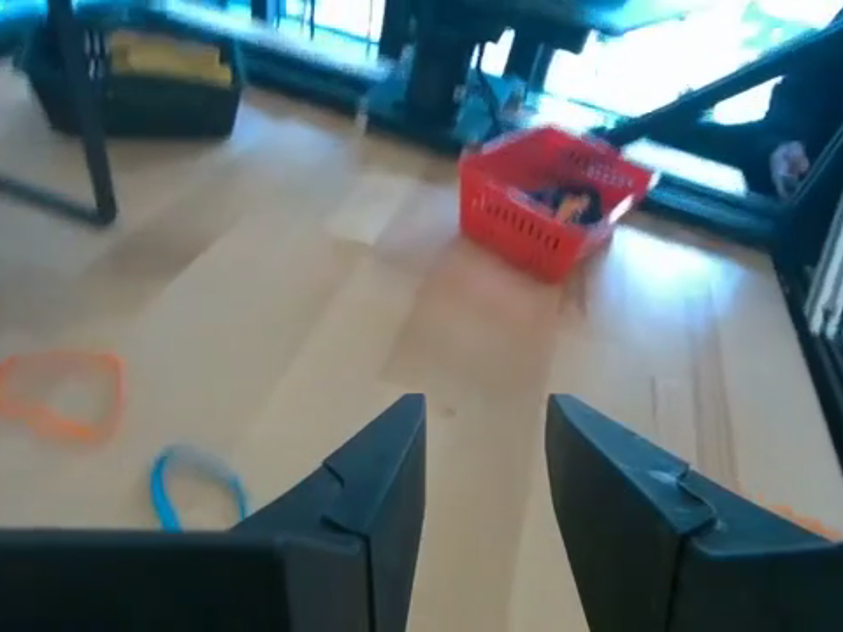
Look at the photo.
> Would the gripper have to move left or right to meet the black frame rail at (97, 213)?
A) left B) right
A
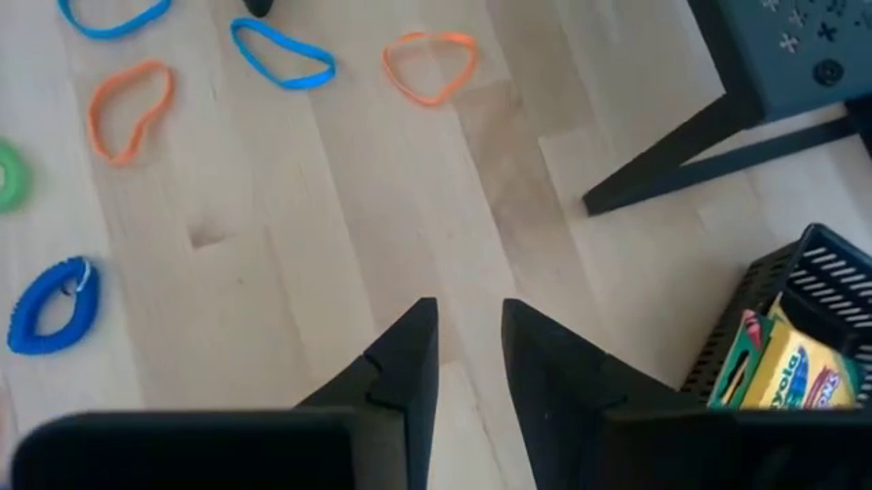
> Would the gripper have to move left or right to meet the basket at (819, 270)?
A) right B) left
A
